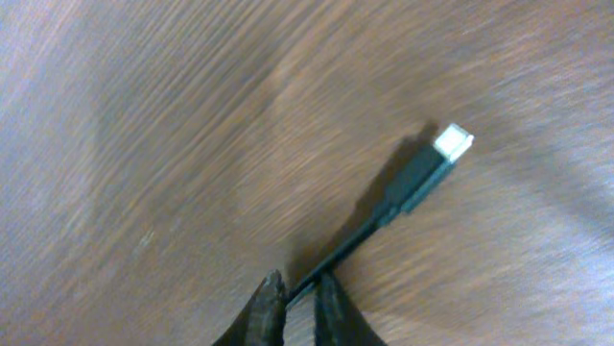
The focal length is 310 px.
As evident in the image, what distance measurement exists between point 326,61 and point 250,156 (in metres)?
0.042

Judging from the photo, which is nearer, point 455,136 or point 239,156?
point 455,136

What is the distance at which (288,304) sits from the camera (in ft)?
0.345

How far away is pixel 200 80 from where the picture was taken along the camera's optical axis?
12.0cm

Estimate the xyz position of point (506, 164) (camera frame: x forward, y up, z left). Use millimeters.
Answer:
(85, 2, -55)

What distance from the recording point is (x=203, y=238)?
0.119 meters

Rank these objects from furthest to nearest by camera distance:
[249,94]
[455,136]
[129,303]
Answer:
[129,303]
[249,94]
[455,136]

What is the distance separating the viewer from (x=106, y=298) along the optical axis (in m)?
0.137

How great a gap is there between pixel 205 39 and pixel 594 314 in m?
0.147

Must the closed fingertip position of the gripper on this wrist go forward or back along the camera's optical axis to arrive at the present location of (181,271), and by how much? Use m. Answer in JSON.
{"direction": "forward", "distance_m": 0.028}

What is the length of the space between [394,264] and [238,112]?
7.4cm

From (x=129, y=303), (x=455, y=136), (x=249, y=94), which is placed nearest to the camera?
(x=455, y=136)

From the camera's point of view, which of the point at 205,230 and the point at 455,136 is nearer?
the point at 455,136

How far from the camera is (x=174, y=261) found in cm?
12.4

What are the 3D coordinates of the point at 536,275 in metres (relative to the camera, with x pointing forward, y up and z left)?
(0.082, -0.028, -0.062)

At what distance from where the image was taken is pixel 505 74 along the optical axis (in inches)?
3.35

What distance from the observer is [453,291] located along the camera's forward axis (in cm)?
8.9

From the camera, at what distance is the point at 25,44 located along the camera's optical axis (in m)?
0.157

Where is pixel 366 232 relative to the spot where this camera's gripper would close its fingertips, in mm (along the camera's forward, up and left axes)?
(1, 16, -19)

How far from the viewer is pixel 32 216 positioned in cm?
15.5

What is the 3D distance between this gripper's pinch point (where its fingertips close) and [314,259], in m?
0.011

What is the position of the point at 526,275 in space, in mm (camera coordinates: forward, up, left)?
(83, -28, -60)

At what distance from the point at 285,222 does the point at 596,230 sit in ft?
0.281

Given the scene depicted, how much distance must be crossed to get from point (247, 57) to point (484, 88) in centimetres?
7.8

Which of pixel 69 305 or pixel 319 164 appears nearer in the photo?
pixel 319 164

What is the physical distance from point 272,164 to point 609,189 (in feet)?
0.306

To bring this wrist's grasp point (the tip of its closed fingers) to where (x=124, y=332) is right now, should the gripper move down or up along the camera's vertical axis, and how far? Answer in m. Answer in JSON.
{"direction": "down", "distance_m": 0.035}
